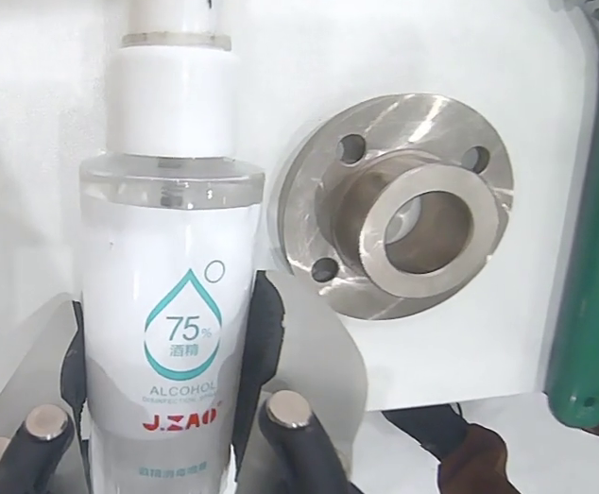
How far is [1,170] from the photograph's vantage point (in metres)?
0.104

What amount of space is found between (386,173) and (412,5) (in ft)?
0.130

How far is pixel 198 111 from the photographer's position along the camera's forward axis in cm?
8.0

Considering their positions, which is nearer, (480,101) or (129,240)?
(129,240)

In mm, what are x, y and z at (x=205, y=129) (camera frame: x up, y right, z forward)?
(21, -17, 81)

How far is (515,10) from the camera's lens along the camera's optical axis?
0.395 feet

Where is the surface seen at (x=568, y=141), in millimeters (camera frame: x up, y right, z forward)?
(26, 65, 133)

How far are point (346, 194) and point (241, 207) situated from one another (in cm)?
3.5

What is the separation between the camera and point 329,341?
95 mm

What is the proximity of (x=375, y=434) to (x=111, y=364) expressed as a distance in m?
0.958

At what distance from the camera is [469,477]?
30.34 inches

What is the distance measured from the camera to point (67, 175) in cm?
10.8

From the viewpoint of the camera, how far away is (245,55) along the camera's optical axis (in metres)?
0.111

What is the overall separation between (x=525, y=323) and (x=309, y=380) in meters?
0.089

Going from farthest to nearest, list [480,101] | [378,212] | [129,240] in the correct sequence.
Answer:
[480,101] > [378,212] > [129,240]

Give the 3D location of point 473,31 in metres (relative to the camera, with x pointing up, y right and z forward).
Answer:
(0.049, 0.038, 0.120)

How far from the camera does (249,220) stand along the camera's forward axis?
0.288ft

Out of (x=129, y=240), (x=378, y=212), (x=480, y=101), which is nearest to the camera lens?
(x=129, y=240)

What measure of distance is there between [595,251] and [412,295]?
0.055 meters

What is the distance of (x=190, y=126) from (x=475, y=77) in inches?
2.97

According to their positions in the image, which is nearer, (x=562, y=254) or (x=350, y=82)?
(x=350, y=82)

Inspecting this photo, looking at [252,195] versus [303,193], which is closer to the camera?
[252,195]

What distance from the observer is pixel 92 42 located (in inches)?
4.02
